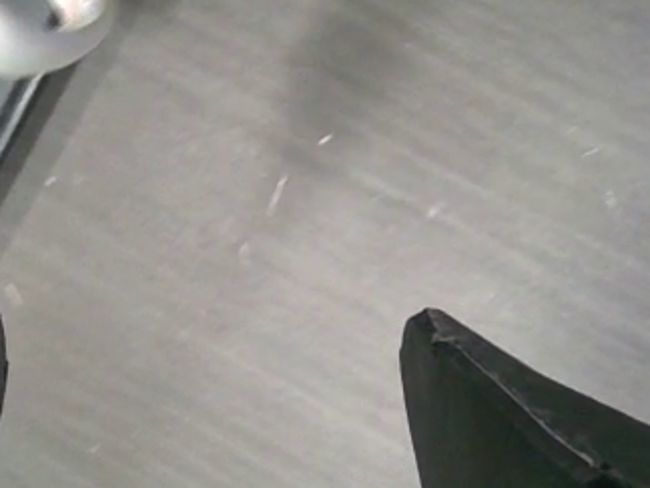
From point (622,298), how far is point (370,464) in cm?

About 10.9 centimetres apart.

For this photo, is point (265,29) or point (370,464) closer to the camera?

That would be point (265,29).

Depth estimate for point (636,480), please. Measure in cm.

The depth is 8.0 centimetres.

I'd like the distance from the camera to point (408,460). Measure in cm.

The camera is 33.2 centimetres from point (408,460).

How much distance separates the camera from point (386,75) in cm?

Depth: 29.1 centimetres.

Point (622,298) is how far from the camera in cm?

About 30.5 centimetres from the camera.

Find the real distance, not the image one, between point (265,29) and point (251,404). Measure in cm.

That's roughly 14.0 centimetres.

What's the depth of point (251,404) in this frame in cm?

Its depth is about 33.2 centimetres.

